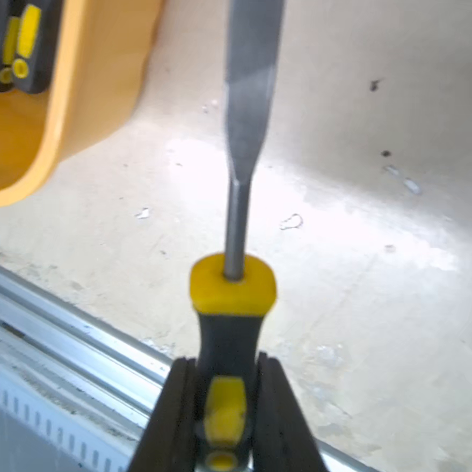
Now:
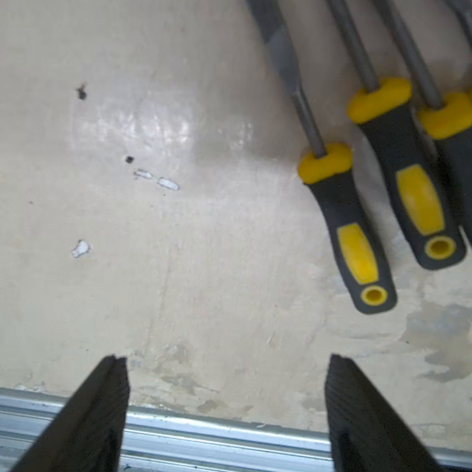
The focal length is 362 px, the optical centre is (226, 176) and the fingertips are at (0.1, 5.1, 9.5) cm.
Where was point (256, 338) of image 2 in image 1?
[424, 370]
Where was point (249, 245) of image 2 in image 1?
[465, 268]
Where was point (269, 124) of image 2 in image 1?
out of view
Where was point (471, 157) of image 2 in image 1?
out of view
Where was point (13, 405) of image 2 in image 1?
[131, 357]
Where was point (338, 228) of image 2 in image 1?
out of view
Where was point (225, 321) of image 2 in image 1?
[398, 341]
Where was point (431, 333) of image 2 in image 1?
out of view
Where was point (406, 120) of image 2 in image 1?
out of view
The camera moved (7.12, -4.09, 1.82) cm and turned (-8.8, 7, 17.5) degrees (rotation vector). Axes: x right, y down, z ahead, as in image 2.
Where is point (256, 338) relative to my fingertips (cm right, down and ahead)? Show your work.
Same point in image 1: (424, 370)
Lens distortion: small
With the camera's turn undone = (424, 370) rotated by (8.8, -7, -17.5) degrees = (397, 242)
Parallax in x = 397 - 256 = 141 px
Pixels from centre = 397 - 226 = 171 px
Depth = (focal length * move right - pixels from centre * move ahead) / parallax = (362 * 7.12 - 171 * 1.82) / 141 = (2577.44 - 311.22) / 141 = 2266.22 / 141 = 16.1 cm
Right of the camera: about 1.4 cm
Down from the camera: about 6.7 cm
From the fingertips = (right, down, depth) - fingertips = (1.4, 6.7, 16.1) - (0.1, 5.1, 9.5) = (1.3, 1.6, 6.6) cm
If I closed now, would that point be between the fingertips? no
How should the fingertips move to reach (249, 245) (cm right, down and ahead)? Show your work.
Same point in image 1: (465, 268)
Lens distortion: small
With the camera's turn undone = (465, 268) rotated by (8.8, -7, -17.5) degrees = (411, 144)
Parallax in x = 411 - 249 = 162 px
Pixels from centre = 411 - 226 = 185 px
Depth = (focal length * move right - pixels from centre * move ahead) / parallax = (362 * 7.12 - 185 * 1.82) / 162 = (2577.44 - 336.7) / 162 = 2240.74 / 162 = 13.8 cm
Right of the camera = (x - centre x) * depth / focal length = (249 - 226) * 13.8 / 362 = 0.9 cm
Down from the camera = (y - centre y) * depth / focal length = (245 - 176) * 13.8 / 362 = 2.6 cm
From the fingertips = (right, down, depth) - fingertips = (0.9, 2.6, 13.8) - (0.1, 5.1, 9.5) = (0.8, -2.5, 4.3) cm
If I closed now, would that point be between the fingertips? no
